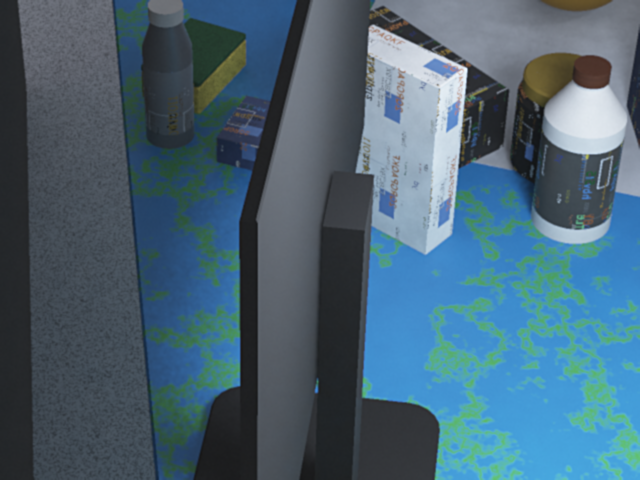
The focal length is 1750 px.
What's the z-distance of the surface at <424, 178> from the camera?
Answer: 1.41 m.
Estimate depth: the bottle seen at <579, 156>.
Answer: Roughly 1.41 m from the viewpoint.
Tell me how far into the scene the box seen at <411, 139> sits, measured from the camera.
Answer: Around 1.39 m.
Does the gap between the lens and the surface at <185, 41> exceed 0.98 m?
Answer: yep
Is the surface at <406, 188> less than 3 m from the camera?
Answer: yep
